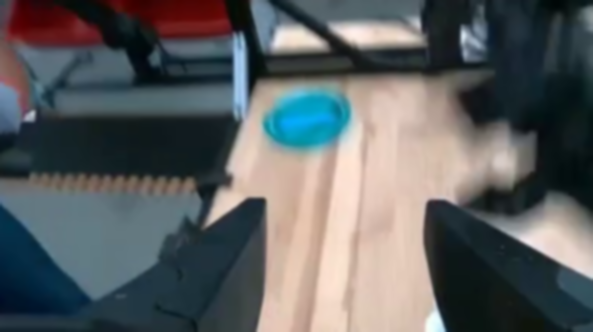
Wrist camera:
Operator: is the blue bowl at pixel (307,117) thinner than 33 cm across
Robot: yes
